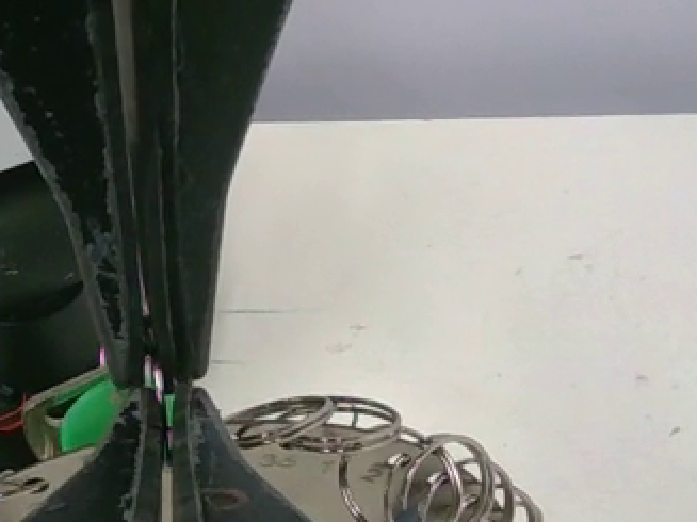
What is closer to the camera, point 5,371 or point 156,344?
point 156,344

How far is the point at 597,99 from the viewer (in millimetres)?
742

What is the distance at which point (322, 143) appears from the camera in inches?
26.35

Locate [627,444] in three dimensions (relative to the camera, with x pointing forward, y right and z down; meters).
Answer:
(0.466, 0.130, 0.088)

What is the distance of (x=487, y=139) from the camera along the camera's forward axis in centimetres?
67.3

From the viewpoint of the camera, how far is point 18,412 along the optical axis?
1.485 ft

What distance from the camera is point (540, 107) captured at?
74.4cm

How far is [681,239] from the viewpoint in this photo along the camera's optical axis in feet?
1.93

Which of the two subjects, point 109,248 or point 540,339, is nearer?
point 109,248

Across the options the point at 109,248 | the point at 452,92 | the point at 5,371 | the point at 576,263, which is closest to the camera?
the point at 109,248

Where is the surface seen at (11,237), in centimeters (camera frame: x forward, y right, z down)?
(39.4, -15.0, -1.1)

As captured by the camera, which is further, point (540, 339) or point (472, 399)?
point (540, 339)

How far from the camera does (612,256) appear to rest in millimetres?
575

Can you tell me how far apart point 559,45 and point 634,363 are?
0.29m

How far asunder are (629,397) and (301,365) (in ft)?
0.54

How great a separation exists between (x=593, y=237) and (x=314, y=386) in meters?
0.21

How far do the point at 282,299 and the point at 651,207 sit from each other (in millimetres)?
240

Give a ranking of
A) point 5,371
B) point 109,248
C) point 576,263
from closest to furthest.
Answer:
point 109,248 → point 5,371 → point 576,263

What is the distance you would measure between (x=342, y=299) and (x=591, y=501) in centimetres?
17.5

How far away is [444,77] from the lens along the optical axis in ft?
2.38

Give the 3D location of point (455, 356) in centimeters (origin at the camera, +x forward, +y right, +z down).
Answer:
(50.7, 5.4, 5.2)

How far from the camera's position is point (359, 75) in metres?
0.72

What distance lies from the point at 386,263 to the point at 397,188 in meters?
0.08
